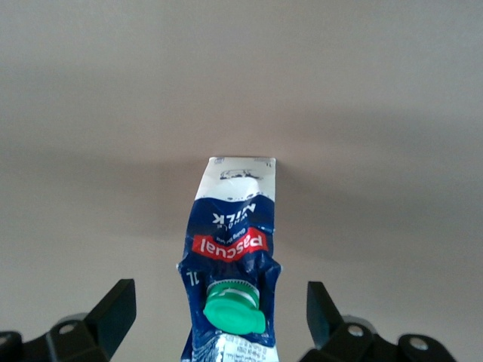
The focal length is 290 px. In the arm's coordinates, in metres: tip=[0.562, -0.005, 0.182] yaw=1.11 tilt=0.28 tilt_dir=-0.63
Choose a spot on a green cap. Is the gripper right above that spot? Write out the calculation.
Green cap: at (232, 305)
Spot straight below the gripper: (224, 288)
Gap right in the image ≈ 0.004 m
Gap up in the image ≈ 0.000 m
Image right, in the arm's axes = (cos(yaw), sin(yaw)) = (cos(1.11), sin(1.11)) = (0.445, 0.896)
Image up, in the arm's axes = (-sin(yaw), cos(yaw)) = (-0.896, 0.445)
Move = gap right · image right + gap up · image up = 0.004 · (0.445, 0.896) + 0.000 · (-0.896, 0.445) = (0.002, 0.004) m
Goal = tip + move = (0.562, -0.005) + (0.002, 0.004) = (0.564, -0.001) m
Distance to move = √(0.002² + 0.004²) = 0.004 m
Lined up (within 0.02 m)? 0.004 < 0.02, so yes
